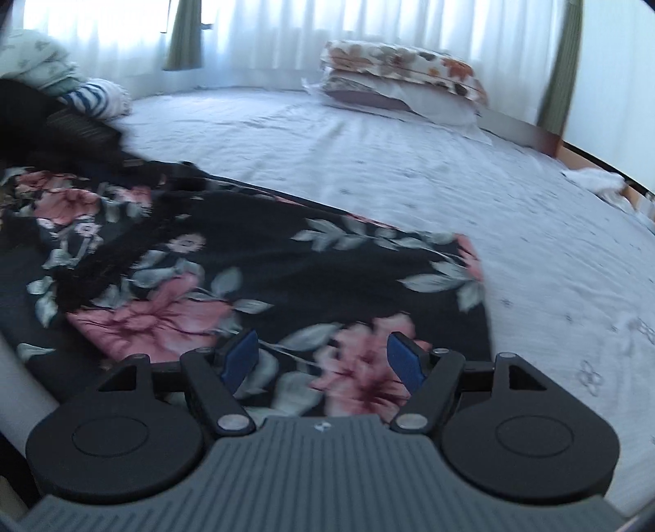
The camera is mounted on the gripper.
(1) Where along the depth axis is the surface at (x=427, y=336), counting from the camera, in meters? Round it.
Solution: Looks like 0.18 m.
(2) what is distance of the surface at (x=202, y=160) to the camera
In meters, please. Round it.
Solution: Roughly 0.42 m from the viewpoint.
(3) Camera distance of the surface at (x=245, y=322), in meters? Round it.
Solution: 0.17 m, roughly.
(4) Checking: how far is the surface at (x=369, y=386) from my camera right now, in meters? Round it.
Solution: 0.15 m.
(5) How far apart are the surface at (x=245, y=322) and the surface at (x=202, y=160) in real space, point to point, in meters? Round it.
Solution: About 0.34 m, straight-line.
